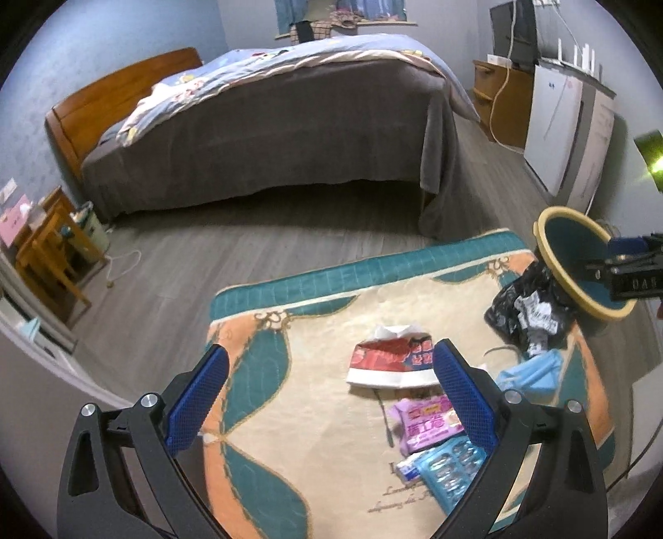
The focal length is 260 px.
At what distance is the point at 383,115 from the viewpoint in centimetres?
53.5

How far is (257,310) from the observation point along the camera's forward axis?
331mm

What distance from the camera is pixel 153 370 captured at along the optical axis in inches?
21.38

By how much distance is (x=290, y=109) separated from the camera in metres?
0.586

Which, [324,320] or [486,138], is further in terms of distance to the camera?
[486,138]

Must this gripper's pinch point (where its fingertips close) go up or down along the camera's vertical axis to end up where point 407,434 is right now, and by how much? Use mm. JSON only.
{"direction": "down", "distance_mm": 118}

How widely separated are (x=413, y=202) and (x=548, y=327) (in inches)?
27.01

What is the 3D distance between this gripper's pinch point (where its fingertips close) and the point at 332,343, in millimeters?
173

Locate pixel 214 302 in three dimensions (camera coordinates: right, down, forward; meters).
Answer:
(-0.179, 0.043, 0.362)

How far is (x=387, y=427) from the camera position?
0.226 meters

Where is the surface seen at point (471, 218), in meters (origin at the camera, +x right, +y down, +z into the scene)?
(0.462, -0.182, 0.738)

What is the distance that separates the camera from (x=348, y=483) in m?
0.190

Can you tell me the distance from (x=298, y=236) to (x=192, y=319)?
16.11 inches

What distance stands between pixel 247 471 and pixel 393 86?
0.755 meters

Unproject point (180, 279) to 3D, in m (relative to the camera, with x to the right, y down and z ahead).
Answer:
(-0.506, 0.019, 0.748)

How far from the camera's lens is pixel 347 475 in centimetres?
19.6

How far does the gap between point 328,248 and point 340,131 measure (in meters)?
0.332

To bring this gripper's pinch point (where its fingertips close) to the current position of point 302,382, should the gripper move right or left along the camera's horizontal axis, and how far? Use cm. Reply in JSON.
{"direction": "left", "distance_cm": 3.3}

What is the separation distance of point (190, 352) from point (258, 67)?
0.824 metres

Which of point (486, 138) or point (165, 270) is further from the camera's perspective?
point (486, 138)

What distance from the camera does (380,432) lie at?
223 mm

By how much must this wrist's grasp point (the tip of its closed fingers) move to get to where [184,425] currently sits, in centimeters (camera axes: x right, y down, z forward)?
(-5.0, 1.7, -6.6)

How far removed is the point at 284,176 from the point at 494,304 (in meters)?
0.676

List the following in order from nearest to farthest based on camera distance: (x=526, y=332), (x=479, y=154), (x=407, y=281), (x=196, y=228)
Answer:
(x=526, y=332) → (x=407, y=281) → (x=196, y=228) → (x=479, y=154)

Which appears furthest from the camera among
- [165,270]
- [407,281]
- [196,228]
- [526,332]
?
[196,228]

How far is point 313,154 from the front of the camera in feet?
2.179

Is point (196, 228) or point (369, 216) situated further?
point (196, 228)
